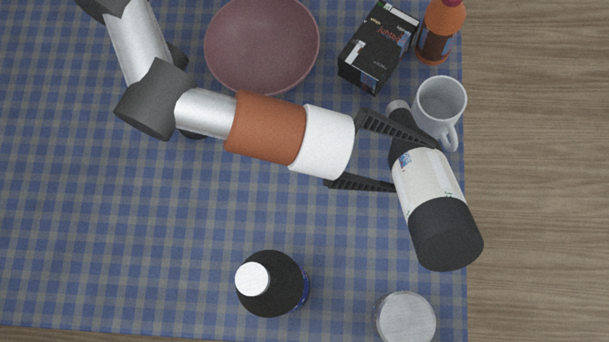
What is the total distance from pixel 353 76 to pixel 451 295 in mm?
368

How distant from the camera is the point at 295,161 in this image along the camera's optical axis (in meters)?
0.47

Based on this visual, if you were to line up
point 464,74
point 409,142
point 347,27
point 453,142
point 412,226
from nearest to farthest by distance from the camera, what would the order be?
point 412,226
point 409,142
point 453,142
point 347,27
point 464,74

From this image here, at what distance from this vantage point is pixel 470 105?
1.58 metres

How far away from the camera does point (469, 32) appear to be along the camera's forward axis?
164.5 centimetres

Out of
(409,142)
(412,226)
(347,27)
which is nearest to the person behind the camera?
(412,226)

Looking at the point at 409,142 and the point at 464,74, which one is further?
the point at 464,74

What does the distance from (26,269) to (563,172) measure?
1.44m

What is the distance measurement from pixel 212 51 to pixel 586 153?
1257 mm

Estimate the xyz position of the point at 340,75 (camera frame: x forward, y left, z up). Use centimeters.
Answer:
(81.3, -5.9, 15.9)

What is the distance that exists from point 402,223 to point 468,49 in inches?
42.55

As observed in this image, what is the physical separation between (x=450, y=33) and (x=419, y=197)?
1.170 feet

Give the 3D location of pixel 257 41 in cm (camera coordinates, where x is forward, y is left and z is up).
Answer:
(84.1, 8.1, 22.4)

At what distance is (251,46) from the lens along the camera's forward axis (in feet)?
2.75

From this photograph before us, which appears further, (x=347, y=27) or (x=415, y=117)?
(x=347, y=27)

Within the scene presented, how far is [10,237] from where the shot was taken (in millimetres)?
784

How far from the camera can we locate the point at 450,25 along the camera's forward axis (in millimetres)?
699

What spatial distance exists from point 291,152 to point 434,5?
14.81 inches

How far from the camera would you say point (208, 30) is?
2.592 feet

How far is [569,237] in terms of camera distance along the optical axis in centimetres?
145.4

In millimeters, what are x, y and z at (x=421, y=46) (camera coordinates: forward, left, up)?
(780, -186, 199)

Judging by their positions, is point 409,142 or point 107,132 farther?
point 107,132

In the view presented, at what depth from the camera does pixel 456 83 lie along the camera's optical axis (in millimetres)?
716
